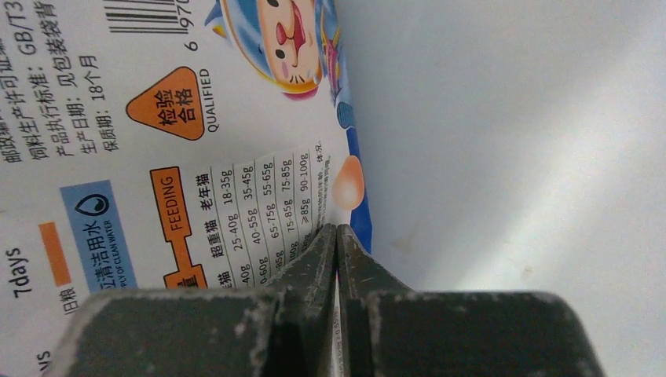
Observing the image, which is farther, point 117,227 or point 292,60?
point 292,60

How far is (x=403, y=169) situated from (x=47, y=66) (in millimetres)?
145

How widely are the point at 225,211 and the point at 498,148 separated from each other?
12.3cm

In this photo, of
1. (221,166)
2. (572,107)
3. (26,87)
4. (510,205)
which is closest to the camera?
(26,87)

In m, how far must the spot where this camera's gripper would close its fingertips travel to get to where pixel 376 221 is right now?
0.050

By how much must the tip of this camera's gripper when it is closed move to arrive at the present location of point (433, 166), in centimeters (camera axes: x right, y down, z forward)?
(5.0, -2.9, 2.2)

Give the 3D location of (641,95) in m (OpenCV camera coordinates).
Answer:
(0.118, -0.036, 0.130)

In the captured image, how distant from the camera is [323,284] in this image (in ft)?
0.275

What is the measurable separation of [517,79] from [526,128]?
22 millimetres

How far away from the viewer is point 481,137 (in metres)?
0.158

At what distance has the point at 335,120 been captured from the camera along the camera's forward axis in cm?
14.7

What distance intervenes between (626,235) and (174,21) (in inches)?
7.46

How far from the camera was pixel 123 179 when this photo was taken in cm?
9.2

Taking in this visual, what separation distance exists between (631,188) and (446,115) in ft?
0.266

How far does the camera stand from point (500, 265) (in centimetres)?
17.0

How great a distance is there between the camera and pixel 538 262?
0.162m

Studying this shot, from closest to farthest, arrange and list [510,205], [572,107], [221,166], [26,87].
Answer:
[26,87] < [221,166] < [572,107] < [510,205]

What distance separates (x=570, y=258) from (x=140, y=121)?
182mm

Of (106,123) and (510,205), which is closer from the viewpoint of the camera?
(106,123)

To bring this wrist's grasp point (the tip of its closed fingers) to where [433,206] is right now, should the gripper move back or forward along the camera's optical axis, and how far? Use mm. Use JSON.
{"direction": "forward", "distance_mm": 28}

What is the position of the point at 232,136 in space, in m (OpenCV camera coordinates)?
(-0.034, -0.017, 0.110)

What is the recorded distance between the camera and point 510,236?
164 millimetres

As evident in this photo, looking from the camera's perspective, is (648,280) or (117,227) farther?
(648,280)

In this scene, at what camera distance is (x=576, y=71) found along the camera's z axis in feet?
0.446

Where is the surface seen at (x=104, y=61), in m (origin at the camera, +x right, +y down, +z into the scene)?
(-0.059, -0.033, 0.086)

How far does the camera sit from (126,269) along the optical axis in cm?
9.4

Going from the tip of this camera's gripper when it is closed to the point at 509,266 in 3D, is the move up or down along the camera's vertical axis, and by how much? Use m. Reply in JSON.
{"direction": "down", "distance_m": 0.021}
